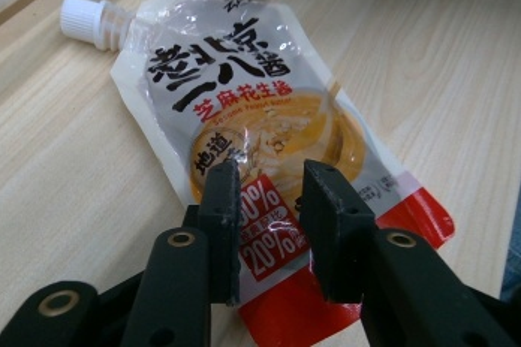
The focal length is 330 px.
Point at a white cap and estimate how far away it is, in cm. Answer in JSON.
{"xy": [80, 20], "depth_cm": 13.8}
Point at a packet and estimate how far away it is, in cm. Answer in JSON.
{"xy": [232, 94], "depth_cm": 13.0}
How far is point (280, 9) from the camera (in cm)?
16.2
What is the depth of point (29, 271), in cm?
11.2
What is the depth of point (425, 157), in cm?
15.4
